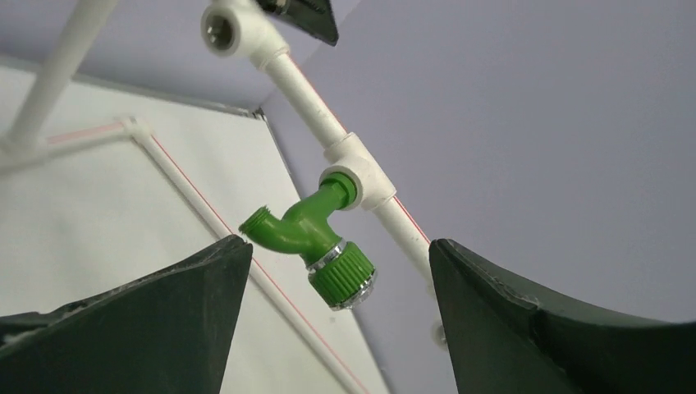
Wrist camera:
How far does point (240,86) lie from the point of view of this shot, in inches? 33.8
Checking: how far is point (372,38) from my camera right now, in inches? 30.0
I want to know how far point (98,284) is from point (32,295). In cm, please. 6.6
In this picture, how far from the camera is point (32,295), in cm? 39.8
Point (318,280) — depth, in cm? 21.0
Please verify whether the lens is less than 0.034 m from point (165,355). No
